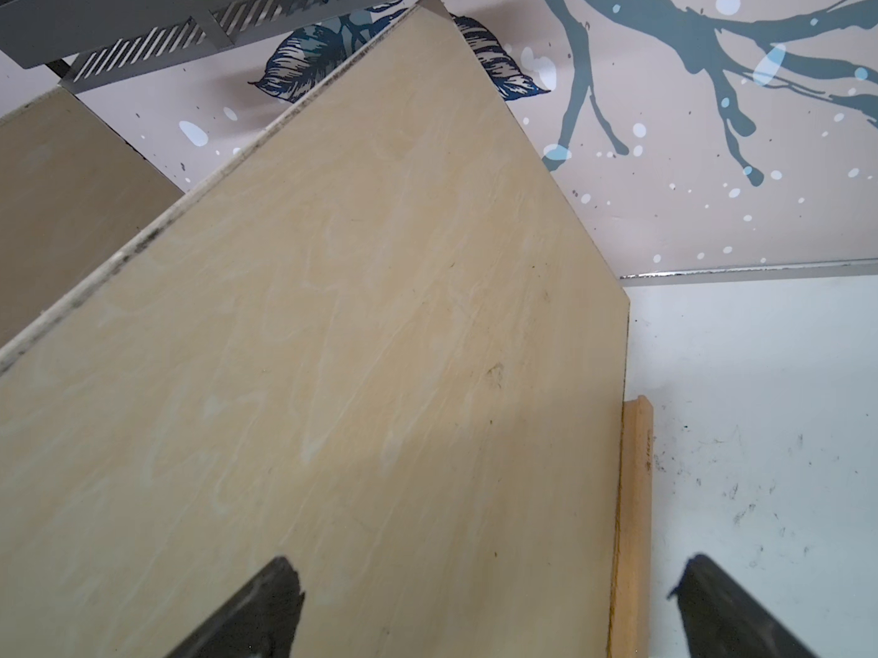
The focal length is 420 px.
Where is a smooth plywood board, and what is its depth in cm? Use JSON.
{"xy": [333, 385], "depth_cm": 15.6}
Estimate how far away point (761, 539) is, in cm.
31.4
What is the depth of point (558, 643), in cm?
22.0
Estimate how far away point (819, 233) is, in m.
0.47
